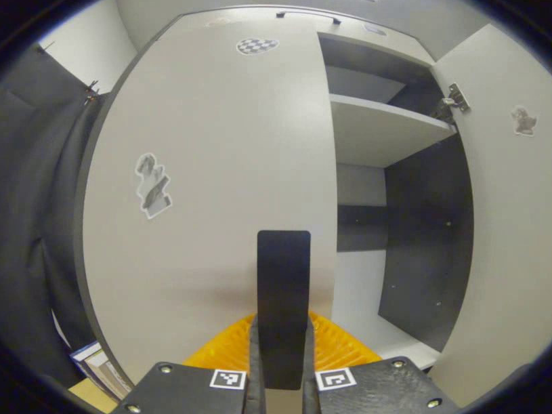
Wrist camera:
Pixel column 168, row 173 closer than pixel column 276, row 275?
no
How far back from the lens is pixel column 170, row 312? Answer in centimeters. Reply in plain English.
Measured from the camera, pixel column 170, row 312 is 14.8 centimeters away.
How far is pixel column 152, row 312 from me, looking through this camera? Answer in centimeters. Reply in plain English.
From the lens, pixel column 152, row 312 is about 14.7 centimeters away.
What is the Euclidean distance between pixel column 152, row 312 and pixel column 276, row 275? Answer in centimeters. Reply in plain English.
Pixel column 152, row 312 and pixel column 276, row 275 sit about 13.0 centimeters from each other.
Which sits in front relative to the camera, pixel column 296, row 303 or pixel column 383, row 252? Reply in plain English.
When pixel column 296, row 303 and pixel column 383, row 252 are compared by distance to the camera, the closer is pixel column 296, row 303.
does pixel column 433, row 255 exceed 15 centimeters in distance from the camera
yes
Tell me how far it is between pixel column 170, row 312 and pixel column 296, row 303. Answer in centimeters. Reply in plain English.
The distance separating pixel column 170, row 312 and pixel column 296, row 303 is roughly 11.5 centimeters.
